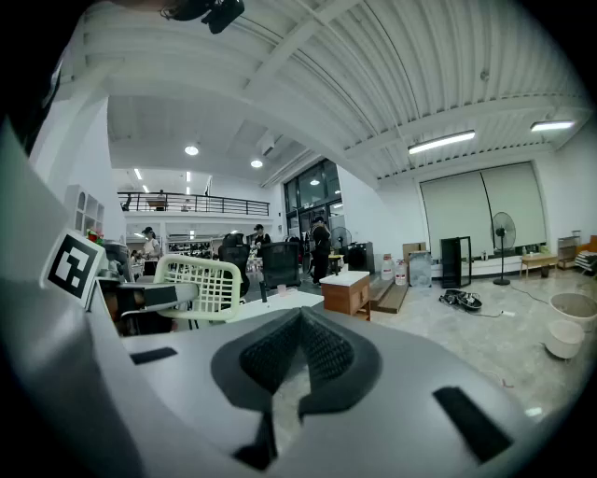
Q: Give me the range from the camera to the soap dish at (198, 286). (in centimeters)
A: 16.9 centimeters
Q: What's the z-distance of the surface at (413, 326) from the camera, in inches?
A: 54.9 inches
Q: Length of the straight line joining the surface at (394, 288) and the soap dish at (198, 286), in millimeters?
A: 3382 millimeters
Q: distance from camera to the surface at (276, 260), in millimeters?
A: 1755 millimeters
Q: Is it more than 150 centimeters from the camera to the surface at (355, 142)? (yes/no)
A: yes
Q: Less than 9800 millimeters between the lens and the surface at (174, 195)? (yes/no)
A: yes
